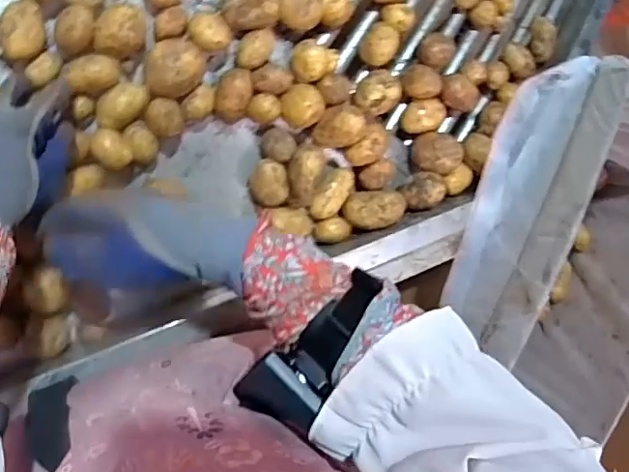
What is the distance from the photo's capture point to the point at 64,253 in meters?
0.380

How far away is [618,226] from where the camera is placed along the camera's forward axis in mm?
864

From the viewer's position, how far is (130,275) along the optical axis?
38.1 cm

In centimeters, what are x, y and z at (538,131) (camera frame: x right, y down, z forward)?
(26.4, -12.7, 65.1)

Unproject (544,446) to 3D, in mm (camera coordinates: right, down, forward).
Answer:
(127, 103, 285)

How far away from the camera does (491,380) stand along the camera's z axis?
332 millimetres

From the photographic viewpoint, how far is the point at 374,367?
0.342 meters

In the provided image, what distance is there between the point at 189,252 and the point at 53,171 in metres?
0.125

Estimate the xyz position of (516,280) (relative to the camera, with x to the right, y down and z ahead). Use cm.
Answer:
(22.6, 4.2, 63.3)

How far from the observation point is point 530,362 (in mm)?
913

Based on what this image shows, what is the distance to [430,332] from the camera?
35.7cm

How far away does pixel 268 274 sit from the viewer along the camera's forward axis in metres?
0.368

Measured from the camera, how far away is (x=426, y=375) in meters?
0.334
